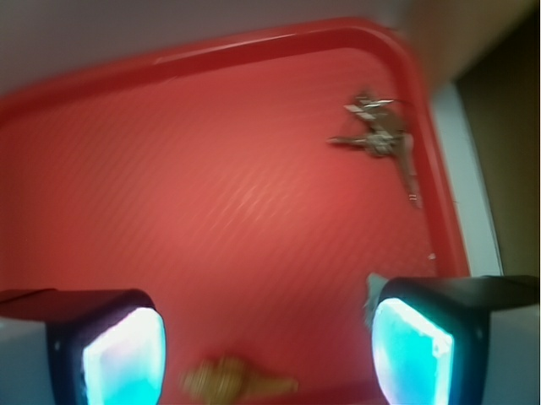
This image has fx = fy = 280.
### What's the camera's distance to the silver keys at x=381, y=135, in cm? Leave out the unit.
21.9

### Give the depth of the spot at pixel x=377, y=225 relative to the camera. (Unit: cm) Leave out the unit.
21.8

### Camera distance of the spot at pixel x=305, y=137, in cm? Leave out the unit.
22.9

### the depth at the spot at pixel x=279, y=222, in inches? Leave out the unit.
8.8

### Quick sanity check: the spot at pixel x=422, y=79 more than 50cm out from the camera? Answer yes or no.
no

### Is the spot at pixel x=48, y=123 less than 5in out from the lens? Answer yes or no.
no

